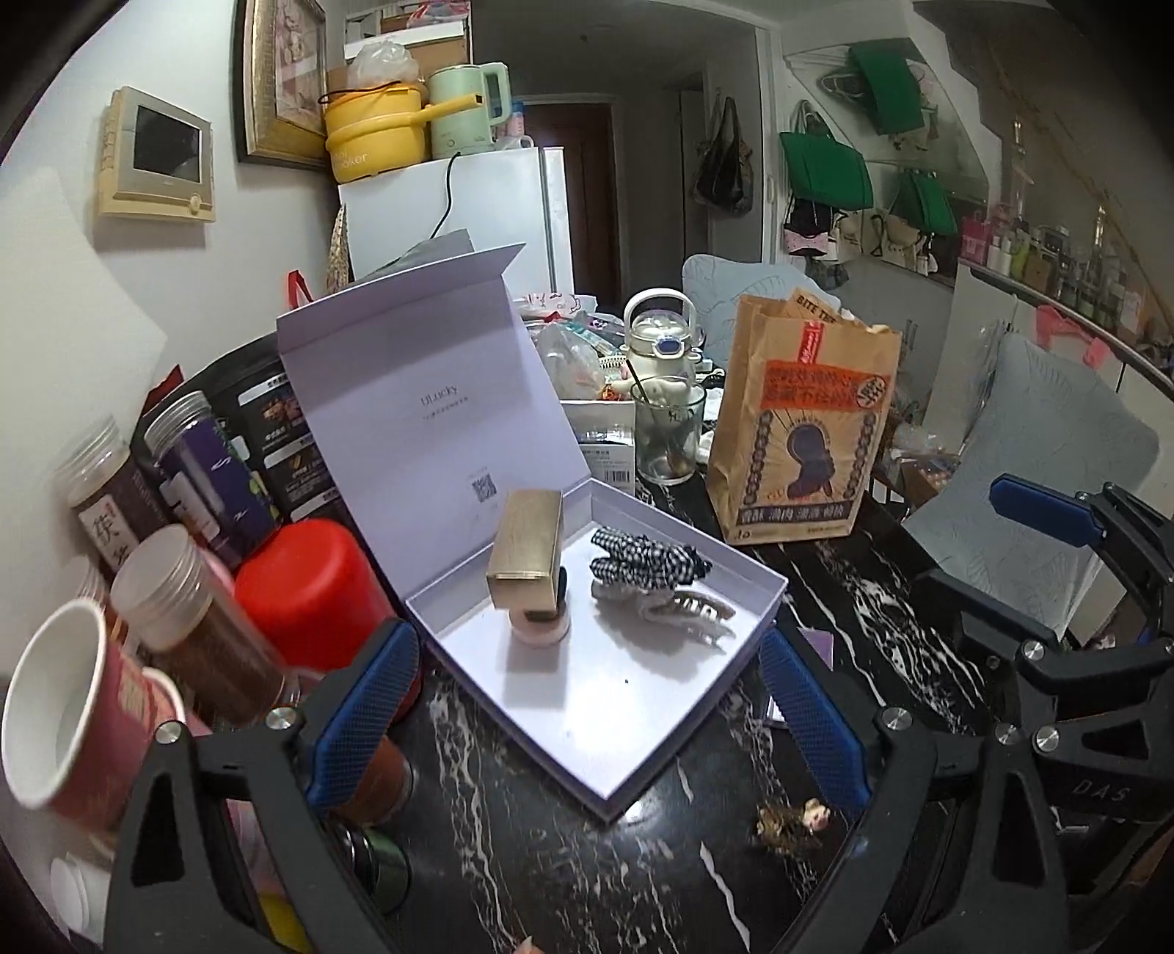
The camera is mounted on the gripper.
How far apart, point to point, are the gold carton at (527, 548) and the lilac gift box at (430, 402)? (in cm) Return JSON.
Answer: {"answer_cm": 15.3}
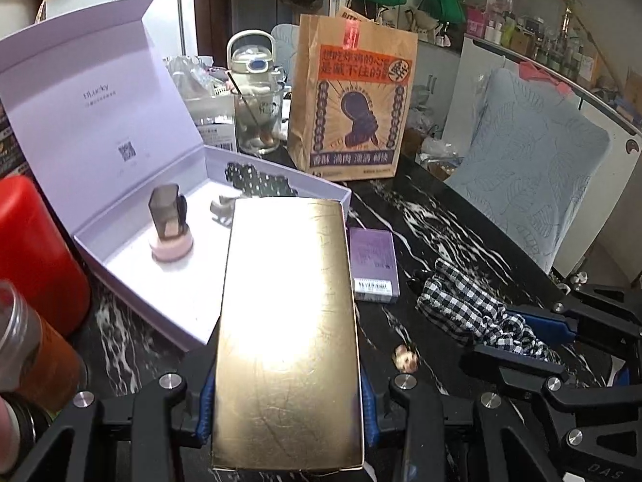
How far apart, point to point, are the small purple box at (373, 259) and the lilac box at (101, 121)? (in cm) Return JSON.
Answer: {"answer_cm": 34.7}
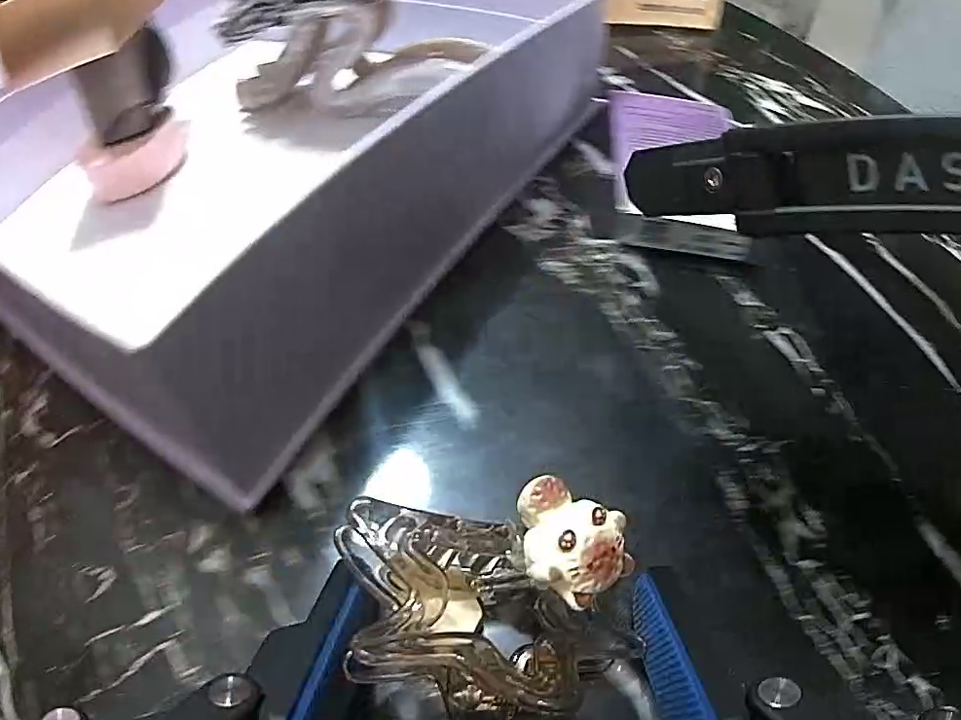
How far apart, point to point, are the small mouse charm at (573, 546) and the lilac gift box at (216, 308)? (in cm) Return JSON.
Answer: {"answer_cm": 7.7}
